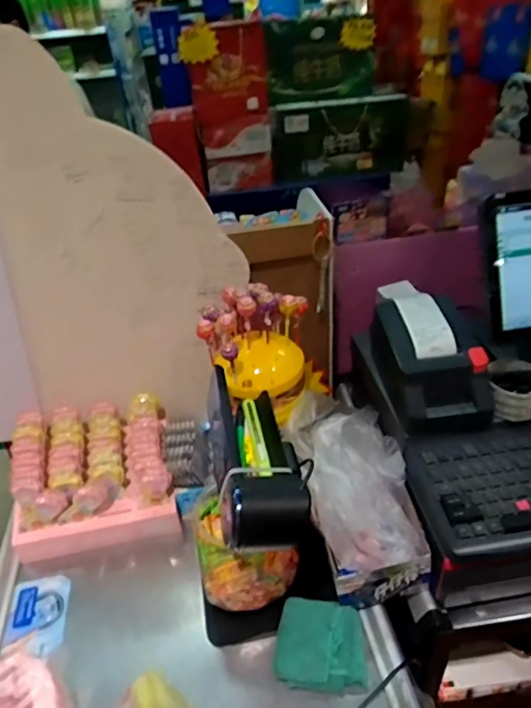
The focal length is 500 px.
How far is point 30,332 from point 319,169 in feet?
6.17

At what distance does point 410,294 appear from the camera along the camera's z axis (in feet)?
2.67

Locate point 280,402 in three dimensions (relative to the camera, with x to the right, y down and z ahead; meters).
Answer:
(0.022, 0.072, 0.741)

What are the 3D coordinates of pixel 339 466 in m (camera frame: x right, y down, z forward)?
(0.105, 0.160, 0.720)

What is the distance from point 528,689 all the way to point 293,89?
2323 millimetres

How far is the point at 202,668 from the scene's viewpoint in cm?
63.2

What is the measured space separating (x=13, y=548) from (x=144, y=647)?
0.25 m

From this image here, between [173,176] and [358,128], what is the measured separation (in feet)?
6.22

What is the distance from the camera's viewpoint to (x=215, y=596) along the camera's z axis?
613 mm

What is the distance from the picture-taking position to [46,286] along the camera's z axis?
720mm

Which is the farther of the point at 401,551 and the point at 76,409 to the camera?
the point at 76,409

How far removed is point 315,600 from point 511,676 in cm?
37.1

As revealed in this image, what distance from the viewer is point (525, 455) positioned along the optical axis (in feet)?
2.17

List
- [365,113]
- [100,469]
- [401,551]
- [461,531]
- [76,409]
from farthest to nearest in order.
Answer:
[365,113]
[76,409]
[100,469]
[401,551]
[461,531]

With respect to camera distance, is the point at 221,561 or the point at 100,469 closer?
the point at 221,561

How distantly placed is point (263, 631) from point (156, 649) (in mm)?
138

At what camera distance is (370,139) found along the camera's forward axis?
2.27 m

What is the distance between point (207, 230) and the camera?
2.324 ft

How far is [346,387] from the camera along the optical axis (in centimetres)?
97.5

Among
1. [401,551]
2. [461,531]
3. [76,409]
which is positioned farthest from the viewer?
[76,409]

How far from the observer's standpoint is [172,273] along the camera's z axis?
0.72 meters

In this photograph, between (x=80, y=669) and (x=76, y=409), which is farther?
(x=76, y=409)

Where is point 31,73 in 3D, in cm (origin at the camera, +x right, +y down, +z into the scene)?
(-27.8, -33.3, 59.4)
